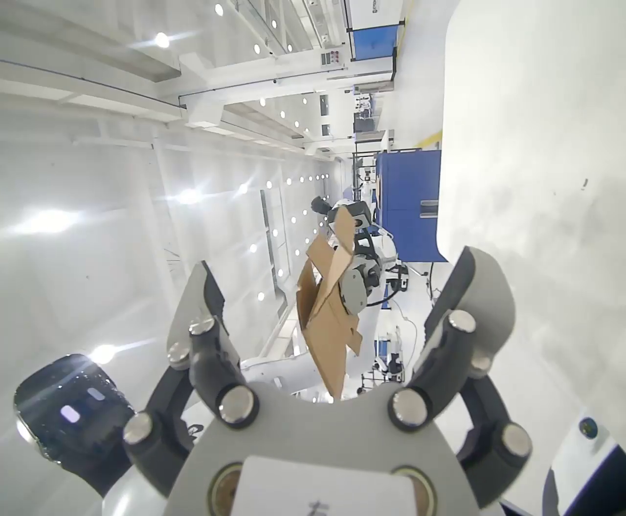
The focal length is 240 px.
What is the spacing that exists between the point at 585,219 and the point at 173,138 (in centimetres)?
535.2

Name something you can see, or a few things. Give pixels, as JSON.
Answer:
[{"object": "carton", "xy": [325, 343]}]

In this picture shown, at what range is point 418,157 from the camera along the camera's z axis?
1.277 meters

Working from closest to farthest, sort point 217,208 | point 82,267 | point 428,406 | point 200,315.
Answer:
point 428,406
point 200,315
point 82,267
point 217,208

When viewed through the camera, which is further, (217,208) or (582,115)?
(217,208)

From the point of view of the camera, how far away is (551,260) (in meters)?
0.271

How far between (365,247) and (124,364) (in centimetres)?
422.7

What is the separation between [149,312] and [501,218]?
14.468ft

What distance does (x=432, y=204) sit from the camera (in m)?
1.320

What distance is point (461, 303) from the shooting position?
0.081m

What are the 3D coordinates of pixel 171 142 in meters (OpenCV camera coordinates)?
(-2.798, -1.960, 4.087)

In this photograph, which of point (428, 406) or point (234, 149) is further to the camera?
point (234, 149)

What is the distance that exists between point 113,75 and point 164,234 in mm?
2512

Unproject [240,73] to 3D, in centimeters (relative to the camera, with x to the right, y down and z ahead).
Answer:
(-160.9, -339.9, 431.5)

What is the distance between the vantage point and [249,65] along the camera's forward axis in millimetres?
4338

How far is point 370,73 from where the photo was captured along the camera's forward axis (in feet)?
16.156

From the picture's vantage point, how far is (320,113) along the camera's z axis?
7.361 meters

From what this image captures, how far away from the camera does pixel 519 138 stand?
1.092ft
